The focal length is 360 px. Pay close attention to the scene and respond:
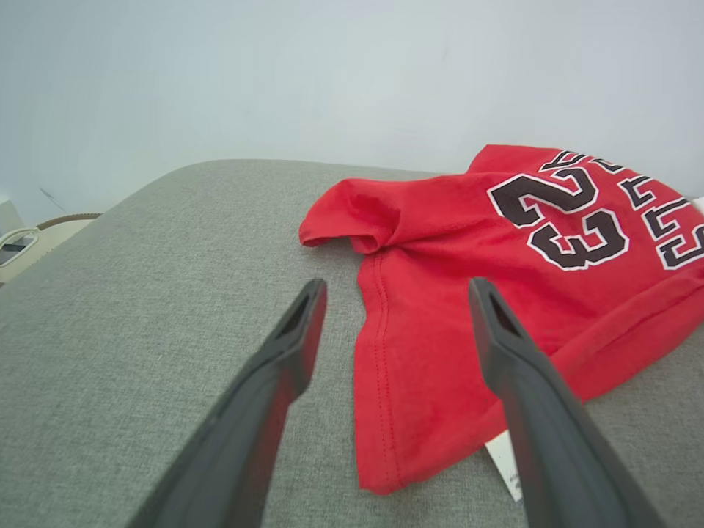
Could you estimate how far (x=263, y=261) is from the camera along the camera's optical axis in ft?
0.88

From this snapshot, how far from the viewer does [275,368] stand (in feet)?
0.25

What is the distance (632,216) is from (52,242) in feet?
2.87

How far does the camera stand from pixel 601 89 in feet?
1.62

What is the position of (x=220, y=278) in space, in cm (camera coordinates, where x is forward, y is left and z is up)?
(25.5, 8.9, -1.0)

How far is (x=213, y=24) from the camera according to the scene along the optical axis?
0.53m

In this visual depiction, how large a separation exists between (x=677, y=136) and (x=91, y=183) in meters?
1.03

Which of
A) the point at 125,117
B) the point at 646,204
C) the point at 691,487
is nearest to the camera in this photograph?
the point at 691,487

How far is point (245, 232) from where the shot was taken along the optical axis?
300 millimetres

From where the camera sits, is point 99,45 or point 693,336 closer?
point 693,336

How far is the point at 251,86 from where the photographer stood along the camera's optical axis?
0.57 metres

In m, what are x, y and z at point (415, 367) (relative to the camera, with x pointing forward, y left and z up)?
(0.186, -0.033, -0.054)

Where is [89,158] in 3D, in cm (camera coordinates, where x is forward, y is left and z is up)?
(67.0, 47.1, 18.9)

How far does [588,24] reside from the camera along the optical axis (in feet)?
1.49

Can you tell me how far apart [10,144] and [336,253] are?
0.76 metres

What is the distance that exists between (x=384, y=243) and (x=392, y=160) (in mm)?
393

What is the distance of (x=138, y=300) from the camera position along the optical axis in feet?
0.80

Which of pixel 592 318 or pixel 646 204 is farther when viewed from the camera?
pixel 646 204

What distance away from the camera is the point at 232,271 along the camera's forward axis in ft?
0.85

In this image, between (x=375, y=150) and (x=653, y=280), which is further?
(x=375, y=150)

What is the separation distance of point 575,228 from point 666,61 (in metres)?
0.47

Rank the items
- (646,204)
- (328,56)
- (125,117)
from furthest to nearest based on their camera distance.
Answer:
(125,117), (328,56), (646,204)

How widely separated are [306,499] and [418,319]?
0.10 m
